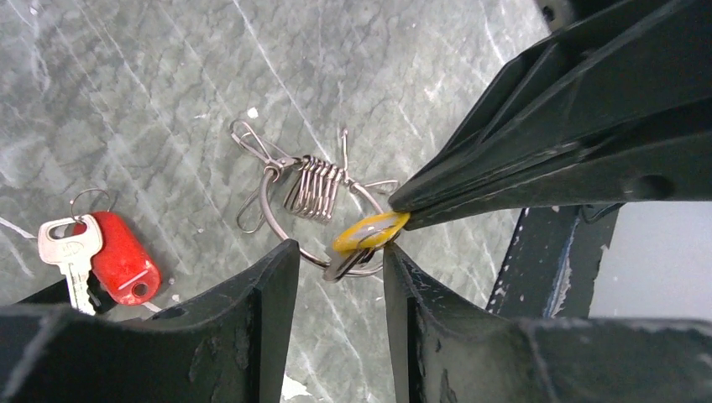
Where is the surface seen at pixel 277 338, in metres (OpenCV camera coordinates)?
(-0.022, 0.039, 0.103)

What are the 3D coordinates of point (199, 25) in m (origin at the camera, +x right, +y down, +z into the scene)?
(-0.090, -0.104, 0.209)

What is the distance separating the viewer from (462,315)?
75 millimetres

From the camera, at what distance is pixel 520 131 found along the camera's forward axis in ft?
0.331

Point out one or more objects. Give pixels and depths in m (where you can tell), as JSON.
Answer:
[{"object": "red-tagged key", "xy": [121, 260], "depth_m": 0.167}, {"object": "silver key", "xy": [67, 248], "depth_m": 0.160}, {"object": "yellow-tagged key", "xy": [369, 230], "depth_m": 0.139}, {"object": "keyring", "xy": [270, 216]}]

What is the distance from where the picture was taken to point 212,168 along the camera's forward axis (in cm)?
20.0

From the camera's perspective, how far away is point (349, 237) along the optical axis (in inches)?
5.70

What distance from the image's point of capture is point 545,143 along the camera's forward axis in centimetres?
9.8

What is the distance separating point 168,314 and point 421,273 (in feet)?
0.219

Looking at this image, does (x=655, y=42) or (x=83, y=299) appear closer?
(x=655, y=42)

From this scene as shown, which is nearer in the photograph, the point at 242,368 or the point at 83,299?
the point at 242,368

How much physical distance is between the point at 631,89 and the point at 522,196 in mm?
39

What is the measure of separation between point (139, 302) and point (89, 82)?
0.111 metres

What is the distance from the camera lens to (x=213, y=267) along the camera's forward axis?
0.632 feet

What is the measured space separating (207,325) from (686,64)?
105 mm

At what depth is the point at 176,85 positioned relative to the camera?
0.198 m

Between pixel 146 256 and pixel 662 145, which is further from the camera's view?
pixel 146 256

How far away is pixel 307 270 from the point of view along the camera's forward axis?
21.8cm
